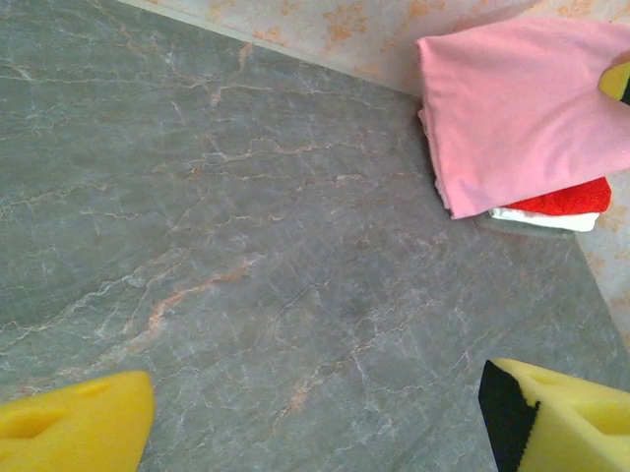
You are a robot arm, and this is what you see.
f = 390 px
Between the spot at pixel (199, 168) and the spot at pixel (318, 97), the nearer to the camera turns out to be the spot at pixel (199, 168).
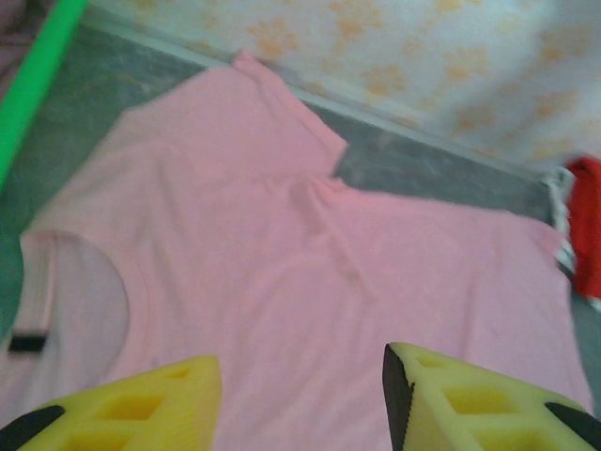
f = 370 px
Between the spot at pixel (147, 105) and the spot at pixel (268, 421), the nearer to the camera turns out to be the spot at pixel (268, 421).
